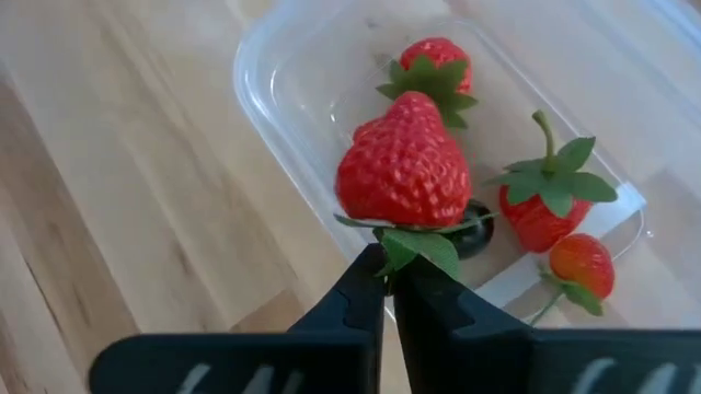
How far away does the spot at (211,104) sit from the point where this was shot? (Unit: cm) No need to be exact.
19 cm.

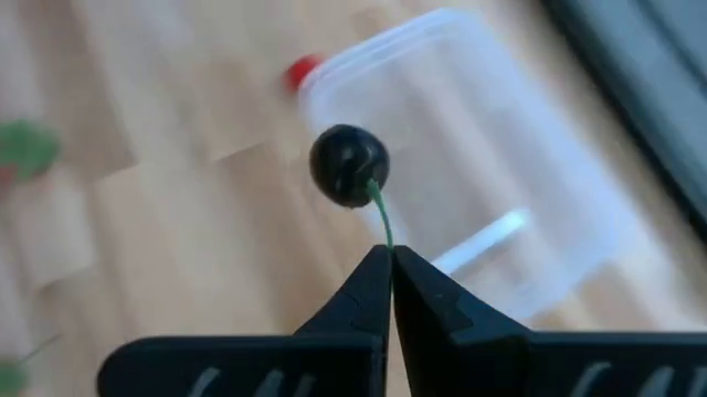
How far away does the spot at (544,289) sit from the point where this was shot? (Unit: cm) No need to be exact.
24 cm.

